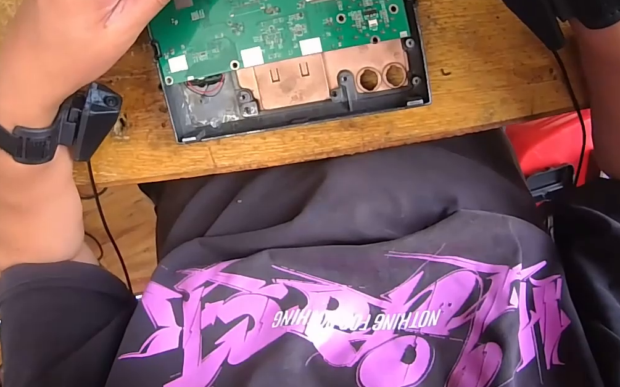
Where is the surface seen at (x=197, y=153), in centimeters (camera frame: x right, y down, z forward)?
(-9.1, -3.2, 29.8)

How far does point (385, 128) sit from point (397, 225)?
0.072 meters

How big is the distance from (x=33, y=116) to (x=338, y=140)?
0.218 m

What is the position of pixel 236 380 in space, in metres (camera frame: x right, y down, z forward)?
(-0.041, 0.126, 0.229)

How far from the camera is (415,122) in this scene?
27.7 cm

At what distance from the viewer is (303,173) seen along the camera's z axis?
0.299m

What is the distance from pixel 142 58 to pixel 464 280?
0.978 ft

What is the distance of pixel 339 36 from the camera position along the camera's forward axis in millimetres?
237

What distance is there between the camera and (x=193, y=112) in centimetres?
28.0

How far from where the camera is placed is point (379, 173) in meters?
0.285

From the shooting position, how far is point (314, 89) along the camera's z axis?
25.9 centimetres

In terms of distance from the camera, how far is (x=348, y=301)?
0.858 ft

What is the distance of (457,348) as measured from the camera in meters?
0.222

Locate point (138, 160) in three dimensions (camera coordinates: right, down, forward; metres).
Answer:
(-0.147, -0.027, 0.304)

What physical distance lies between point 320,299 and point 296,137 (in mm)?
121

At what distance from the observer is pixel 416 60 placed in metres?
0.246
